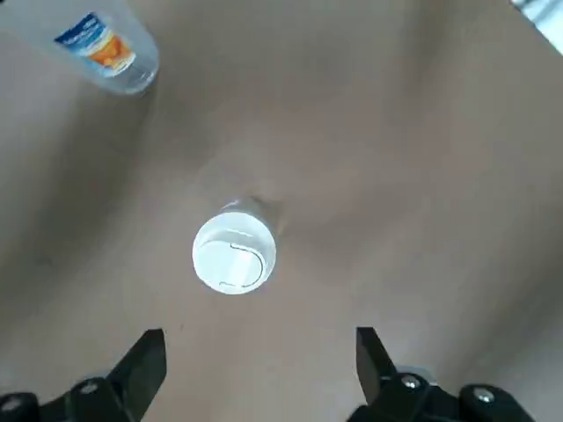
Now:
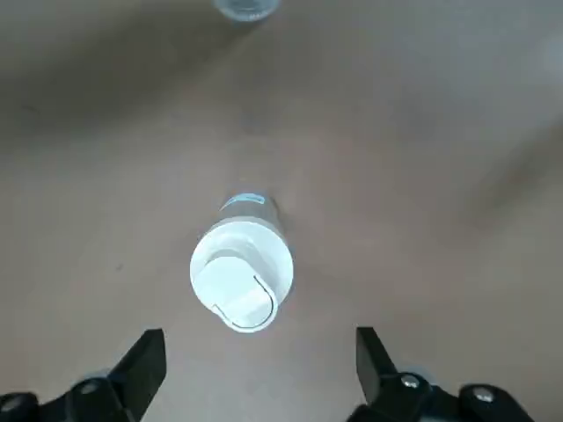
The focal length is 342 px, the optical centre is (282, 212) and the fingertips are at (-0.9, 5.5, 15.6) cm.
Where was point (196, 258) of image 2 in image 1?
[194, 253]
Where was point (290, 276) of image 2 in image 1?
[272, 235]
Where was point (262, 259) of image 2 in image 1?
[240, 234]
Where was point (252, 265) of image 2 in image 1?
[229, 240]
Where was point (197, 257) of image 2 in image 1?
[194, 253]
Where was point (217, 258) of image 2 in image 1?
[203, 245]
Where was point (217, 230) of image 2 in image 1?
[200, 232]
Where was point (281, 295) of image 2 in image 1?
[265, 250]
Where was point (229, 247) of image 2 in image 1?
[209, 239]
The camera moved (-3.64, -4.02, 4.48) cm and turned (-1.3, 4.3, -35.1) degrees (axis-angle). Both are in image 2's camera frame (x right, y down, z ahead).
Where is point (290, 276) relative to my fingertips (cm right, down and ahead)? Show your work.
Match in image 1: (272, 235)
Lens distortion: small
With the camera's turn undone = (272, 235) rotated by (1.3, -4.3, 35.1) degrees = (239, 210)
Shift in y = 210 - 276 = -66 px
Pixels from centre = 210 - 212 = -2 px
Depth = (focal length × move down - pixels from centre × move ahead) / shift = (342 × (-4.02) - (-2) × 4.48) / (-66) = (-1374.84 - (-8.96)) / (-66) = -1365.88 / (-66) = 20.7 cm
Right of the camera = (x - centre x) × depth / focal length = (290 - 282) × 20.7 / 342 = 0.5 cm
Down from the camera = (y - centre y) × depth / focal length = (276 - 212) × 20.7 / 342 = 3.9 cm
Offset = (right, down, depth) - fingertips = (0.5, 3.9, 20.7) - (-0.9, 5.5, 15.6) = (1.4, -1.6, 5.1) cm
Between the fingers? no
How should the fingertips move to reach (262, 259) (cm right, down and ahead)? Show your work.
Match in image 1: (240, 234)
Lens distortion: small
With the camera's turn undone = (240, 234) rotated by (1.3, -4.3, 35.1) degrees = (212, 191)
Shift in y = 191 - 259 = -68 px
Pixels from centre = 191 - 212 = -21 px
Depth = (focal length × move down - pixels from centre × move ahead) / shift = (342 × (-4.02) - (-21) × 4.48) / (-68) = (-1374.84 - (-94.08)) / (-68) = -1280.76 / (-68) = 18.8 cm
Right of the camera = (x - centre x) × depth / focal length = (262 - 282) × 18.8 / 342 = -1.1 cm
Down from the camera = (y - centre y) × depth / focal length = (259 - 212) × 18.8 / 342 = 2.6 cm
Offset = (right, down, depth) - fingertips = (-1.1, 2.6, 18.8) - (-0.9, 5.5, 15.6) = (-0.2, -2.9, 3.2) cm
Between the fingers? no
